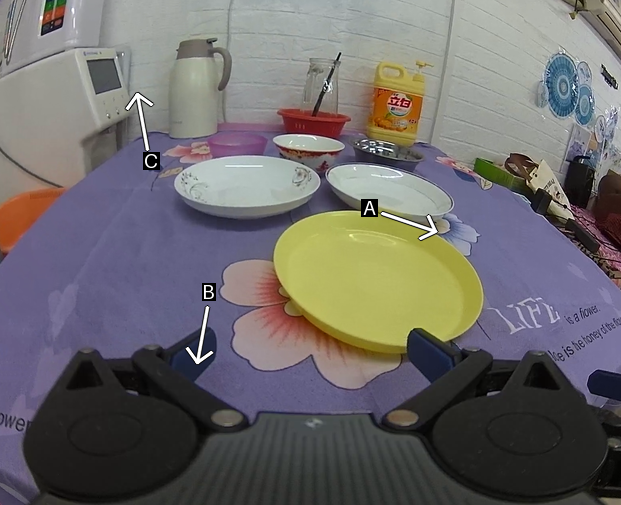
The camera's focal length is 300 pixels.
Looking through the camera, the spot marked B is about 11 centimetres away.
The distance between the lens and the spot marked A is 35 centimetres.
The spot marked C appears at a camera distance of 67 centimetres.
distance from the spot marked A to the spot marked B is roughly 32 centimetres
